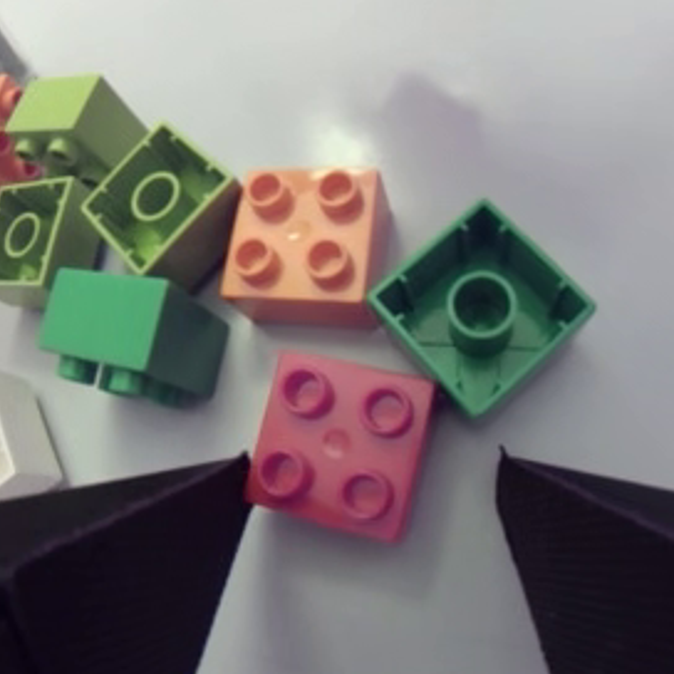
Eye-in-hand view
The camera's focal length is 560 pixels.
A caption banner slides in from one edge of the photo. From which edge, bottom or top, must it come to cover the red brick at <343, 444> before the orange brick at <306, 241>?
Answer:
bottom
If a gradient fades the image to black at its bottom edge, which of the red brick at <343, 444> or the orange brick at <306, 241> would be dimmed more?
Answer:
the red brick
